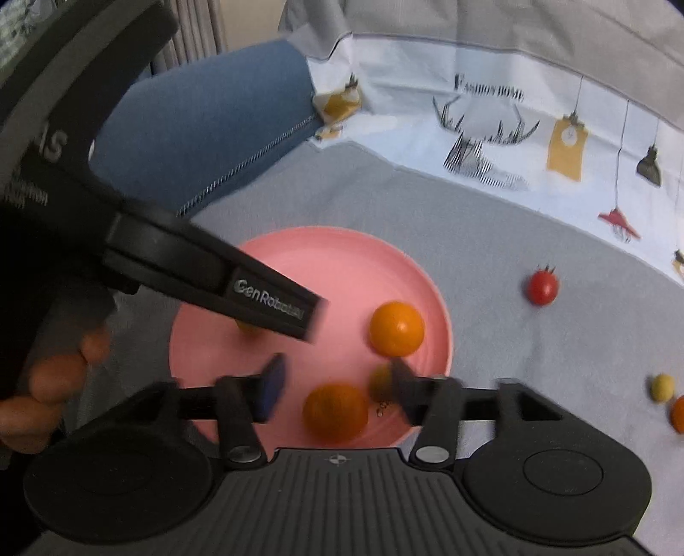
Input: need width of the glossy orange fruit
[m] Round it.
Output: 0.04 m
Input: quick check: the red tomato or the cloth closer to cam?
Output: the red tomato
